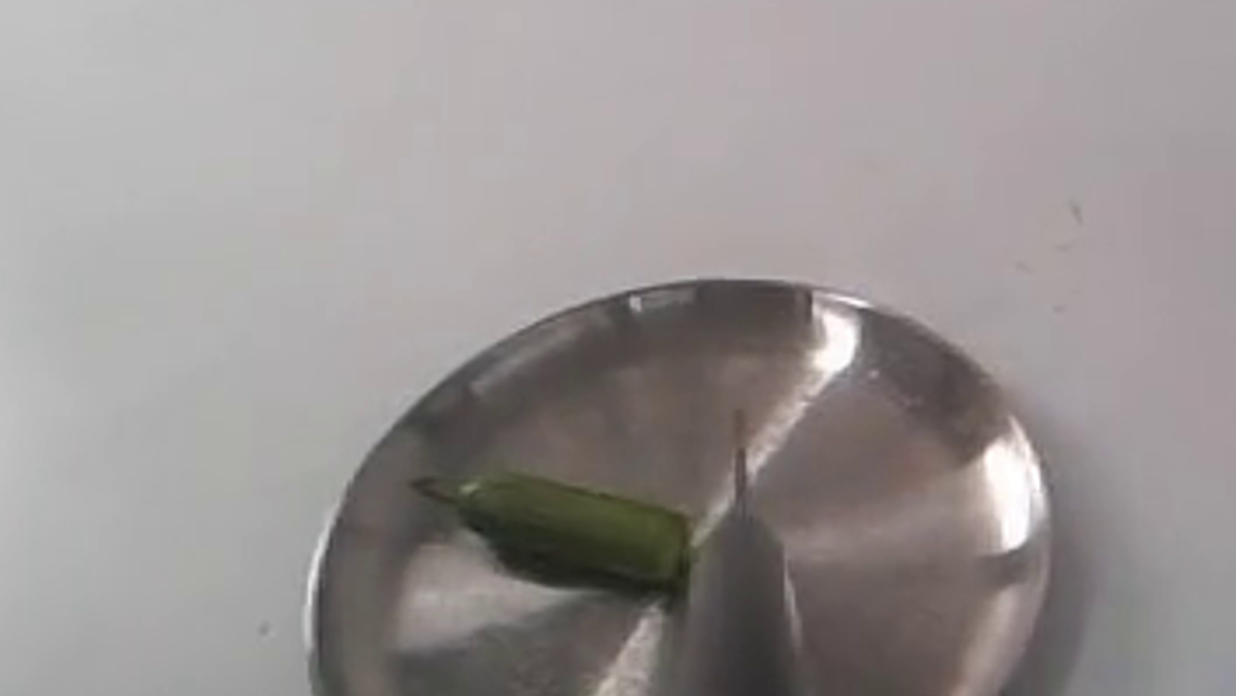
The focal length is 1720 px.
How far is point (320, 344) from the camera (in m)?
0.716
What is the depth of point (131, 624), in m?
0.638
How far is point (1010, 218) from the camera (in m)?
0.679
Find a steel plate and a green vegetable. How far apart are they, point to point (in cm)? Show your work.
Steel plate: pixel (894, 466), depth ≈ 60.1 cm
Green vegetable: pixel (554, 529), depth ≈ 60.3 cm
Gap across the image ≈ 12.1 cm
Depth gap = 60.3 − 60.1 = 0.2 cm
Total distance = √(gap across the image² + depth gap²) = √(12.1² + 0.2²) = 12.1 cm
